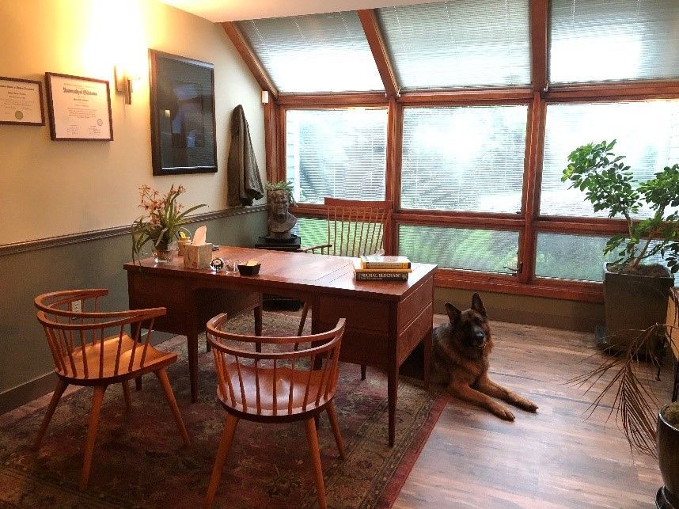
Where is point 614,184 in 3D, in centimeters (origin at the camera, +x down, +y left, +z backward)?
(-45, -177, -350)

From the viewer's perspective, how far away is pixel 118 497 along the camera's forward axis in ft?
6.91

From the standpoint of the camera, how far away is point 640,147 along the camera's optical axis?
389 cm

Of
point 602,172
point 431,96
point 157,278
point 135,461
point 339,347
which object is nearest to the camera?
point 339,347

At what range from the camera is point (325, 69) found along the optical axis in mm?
4574

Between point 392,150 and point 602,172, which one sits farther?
point 392,150

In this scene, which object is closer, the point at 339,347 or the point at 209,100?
the point at 339,347

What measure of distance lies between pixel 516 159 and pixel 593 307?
50.1 inches

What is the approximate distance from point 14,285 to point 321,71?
115 inches

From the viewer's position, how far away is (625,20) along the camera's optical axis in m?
3.49

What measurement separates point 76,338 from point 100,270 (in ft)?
1.42

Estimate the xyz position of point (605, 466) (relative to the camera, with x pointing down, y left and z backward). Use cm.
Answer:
(93, -116, -237)

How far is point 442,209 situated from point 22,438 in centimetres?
336

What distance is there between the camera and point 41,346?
301 cm

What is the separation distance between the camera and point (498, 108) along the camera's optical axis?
4289 mm

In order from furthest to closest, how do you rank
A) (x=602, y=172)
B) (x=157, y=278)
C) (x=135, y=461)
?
(x=602, y=172) > (x=157, y=278) > (x=135, y=461)

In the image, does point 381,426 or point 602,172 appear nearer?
point 381,426

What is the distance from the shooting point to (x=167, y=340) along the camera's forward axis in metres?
3.94

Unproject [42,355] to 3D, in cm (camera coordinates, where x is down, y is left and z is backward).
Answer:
(56, 165, -302)

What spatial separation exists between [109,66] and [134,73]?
0.50 feet

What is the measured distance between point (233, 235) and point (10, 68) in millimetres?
2167

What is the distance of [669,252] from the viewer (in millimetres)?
3887

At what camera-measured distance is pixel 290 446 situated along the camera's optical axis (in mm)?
2484
